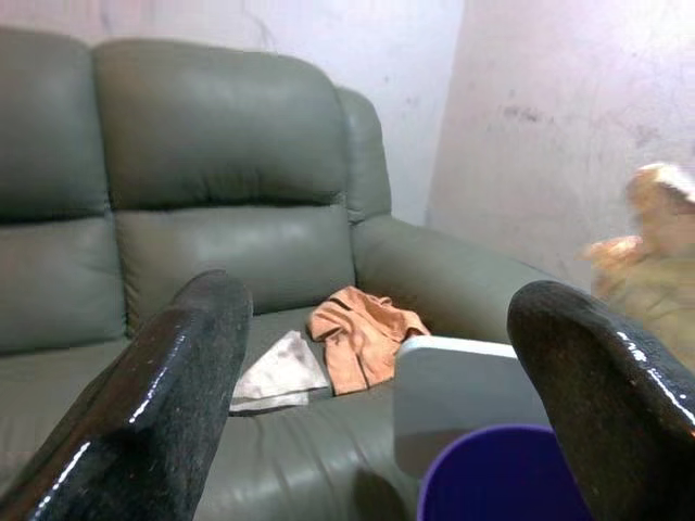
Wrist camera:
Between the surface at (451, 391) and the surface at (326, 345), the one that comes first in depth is the surface at (451, 391).
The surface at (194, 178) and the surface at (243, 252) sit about 18.6cm from each other.
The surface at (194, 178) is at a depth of 93.3cm.
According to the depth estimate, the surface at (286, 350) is 85.3cm from the camera.
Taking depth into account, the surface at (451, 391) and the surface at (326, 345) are 36.2cm apart.
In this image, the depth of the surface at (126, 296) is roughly 89.8cm.
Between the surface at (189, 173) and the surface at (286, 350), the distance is 42.1cm.
